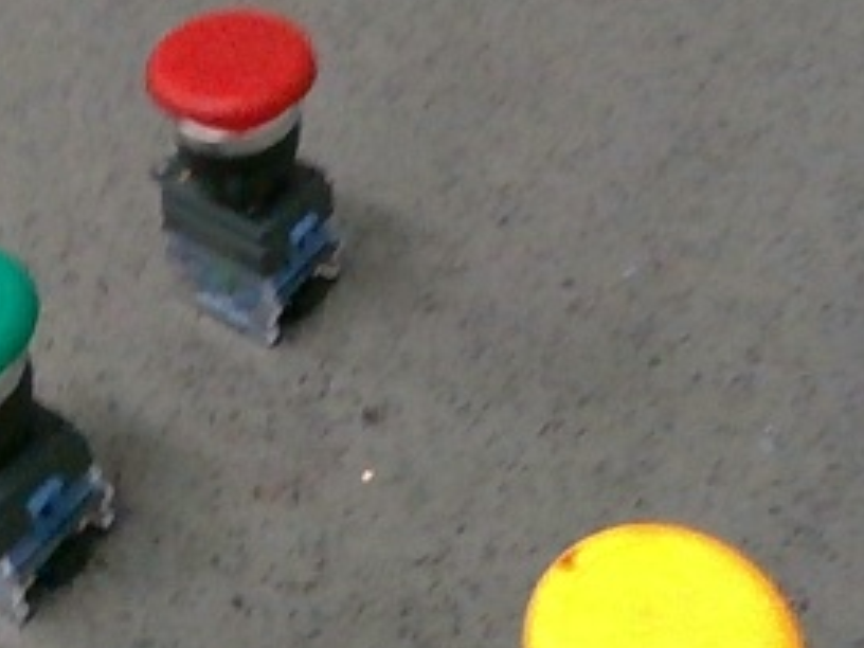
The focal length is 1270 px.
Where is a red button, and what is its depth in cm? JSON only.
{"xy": [230, 68], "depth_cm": 28.0}
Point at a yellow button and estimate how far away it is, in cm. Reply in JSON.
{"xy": [662, 640], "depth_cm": 17.8}
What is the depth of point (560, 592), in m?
0.184
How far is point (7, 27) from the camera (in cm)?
42.8
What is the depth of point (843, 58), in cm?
39.6
